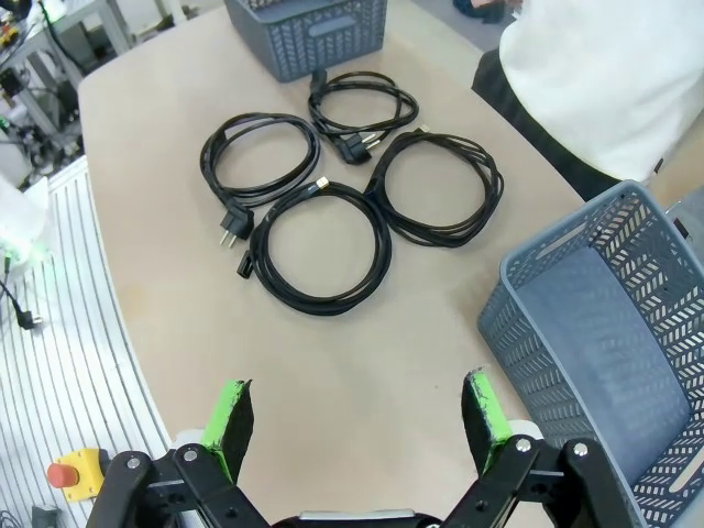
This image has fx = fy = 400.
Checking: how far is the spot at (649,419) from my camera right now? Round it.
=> approx. 36 centimetres
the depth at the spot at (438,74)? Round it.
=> approx. 59 centimetres
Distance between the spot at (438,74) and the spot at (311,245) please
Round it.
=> approx. 37 centimetres
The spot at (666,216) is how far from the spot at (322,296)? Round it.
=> approx. 39 centimetres
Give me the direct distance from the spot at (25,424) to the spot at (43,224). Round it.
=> approx. 41 centimetres
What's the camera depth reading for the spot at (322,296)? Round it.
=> approx. 44 centimetres
